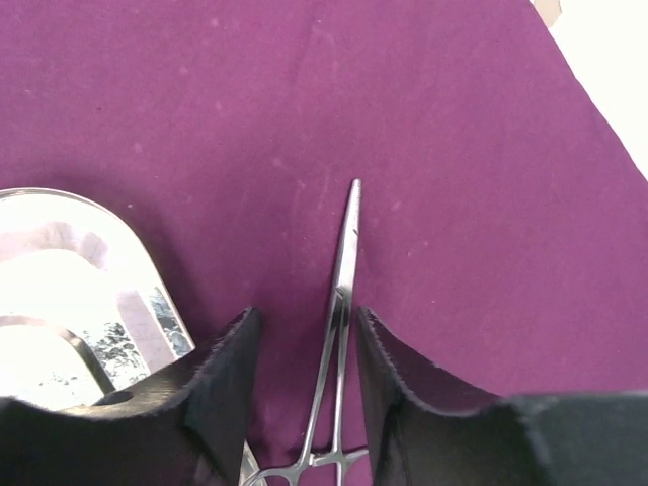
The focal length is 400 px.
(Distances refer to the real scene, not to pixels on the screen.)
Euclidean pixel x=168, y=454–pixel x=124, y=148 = 107 millimetres
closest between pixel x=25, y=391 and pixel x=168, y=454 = Pixel x=168, y=454
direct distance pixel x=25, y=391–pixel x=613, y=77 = 260 millimetres
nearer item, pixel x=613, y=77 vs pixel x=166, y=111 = Pixel x=166, y=111
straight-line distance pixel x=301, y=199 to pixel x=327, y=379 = 73 millimetres
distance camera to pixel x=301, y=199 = 146 millimetres
